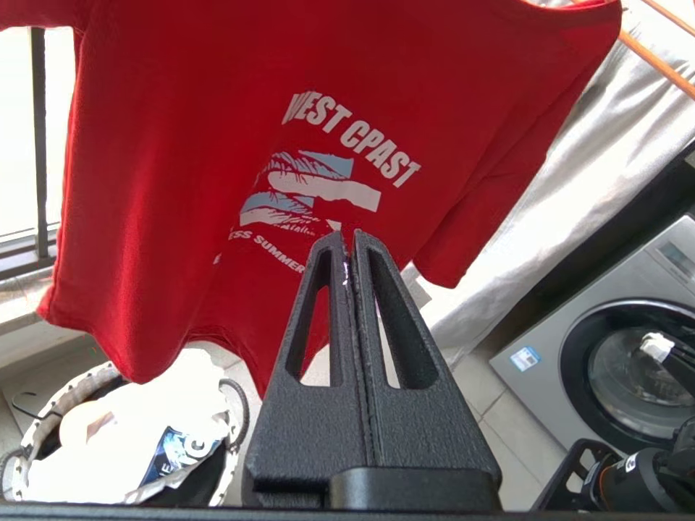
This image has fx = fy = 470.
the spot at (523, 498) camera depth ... 151 cm
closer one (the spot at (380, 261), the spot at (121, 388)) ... The spot at (380, 261)
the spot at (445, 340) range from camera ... 105 cm
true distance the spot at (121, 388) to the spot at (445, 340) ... 70 cm
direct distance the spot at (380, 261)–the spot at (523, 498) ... 166 cm
